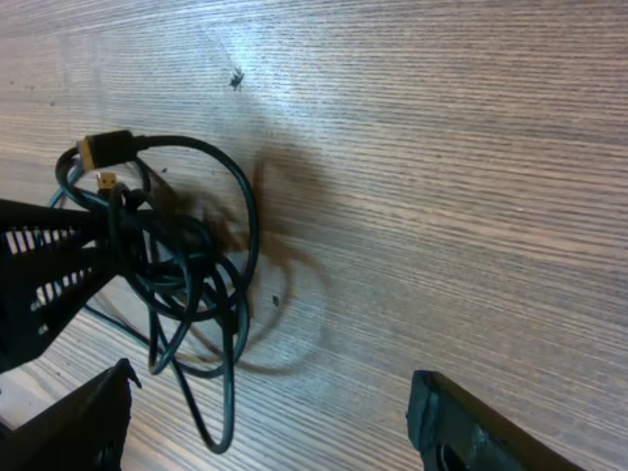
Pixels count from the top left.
The camera's distance to the surface at <127, 45> comes out to 11 inches.
The Euclidean distance from the surface at <385, 284> to the surface at <569, 298> measures 3 inches.
The depth of the surface at <385, 284> is 9 inches.
From the camera's viewpoint, the farther of the surface at <569, 298> and the surface at <448, 435> is the surface at <569, 298>.
Weighing the surface at <453, 196> against the surface at <200, 174> for camera distance, the nearer is the surface at <453, 196>.
A string stretched from the surface at <200, 174> to the surface at <448, 435> would measure 9 inches.
